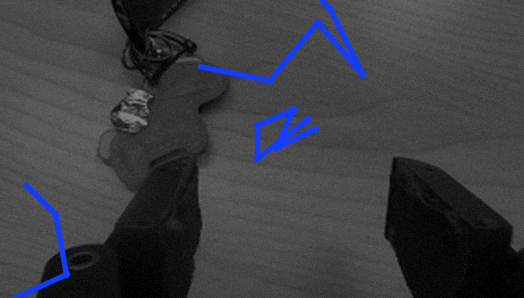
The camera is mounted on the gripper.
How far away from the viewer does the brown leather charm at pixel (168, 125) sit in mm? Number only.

151

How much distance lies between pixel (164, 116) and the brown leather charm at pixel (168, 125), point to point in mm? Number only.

4

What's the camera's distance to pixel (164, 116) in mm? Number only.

152

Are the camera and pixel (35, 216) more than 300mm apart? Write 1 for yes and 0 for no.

0

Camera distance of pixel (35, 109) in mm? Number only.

160

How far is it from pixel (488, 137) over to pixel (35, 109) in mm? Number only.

179

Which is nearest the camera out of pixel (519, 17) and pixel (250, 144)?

pixel (250, 144)

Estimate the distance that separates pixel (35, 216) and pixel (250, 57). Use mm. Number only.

103

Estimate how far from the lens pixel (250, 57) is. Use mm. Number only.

171

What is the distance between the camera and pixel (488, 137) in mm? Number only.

156

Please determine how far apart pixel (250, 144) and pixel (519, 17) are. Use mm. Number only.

136

